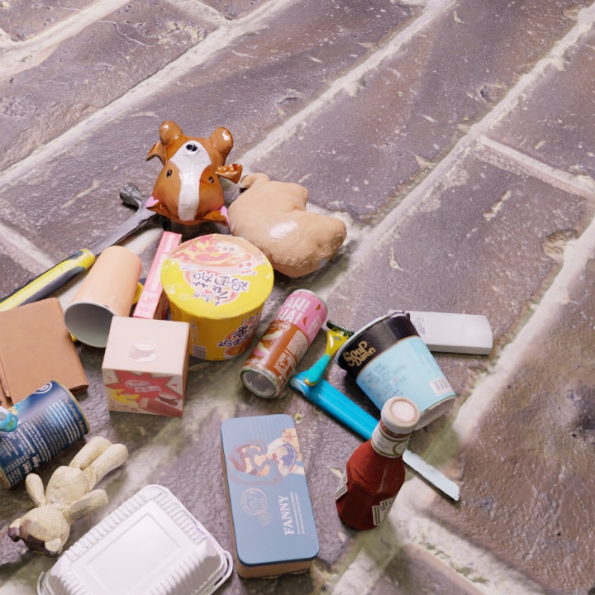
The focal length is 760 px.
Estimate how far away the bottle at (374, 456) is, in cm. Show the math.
Edges: (411, 400), (348, 526)
Real size ~ 14.3 cm
Size in pixels = sqrt((411 - 348)**2 + (526 - 400)**2) = 141 px
Distance = focal length * real size / size in pixels = 760 * 14.3 / 141 = 77.1 cm
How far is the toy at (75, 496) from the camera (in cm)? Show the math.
Edges: (111, 442), (15, 542)
Real size ~ 14.9 cm
Size in pixels = sqrt((111 - 15)**2 + (542 - 442)**2) = 139 px
Distance = focal length * real size / size in pixels = 760 * 14.9 / 139 = 81.5 cm
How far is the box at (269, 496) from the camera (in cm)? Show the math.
Edges: (259, 415), (280, 575)
Real size ~ 17.4 cm
Size in pixels = sqrt((280 - 259)**2 + (575 - 415)**2) = 161 px
Distance = focal length * real size / size in pixels = 760 * 17.4 / 161 = 82.1 cm
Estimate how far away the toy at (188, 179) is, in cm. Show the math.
Edges: (172, 121), (173, 220)
Real size ~ 14.4 cm
Size in pixels = sqrt((173 - 172)**2 + (220 - 121)**2) = 99 px
Distance = focal length * real size / size in pixels = 760 * 14.4 / 99 = 110.5 cm
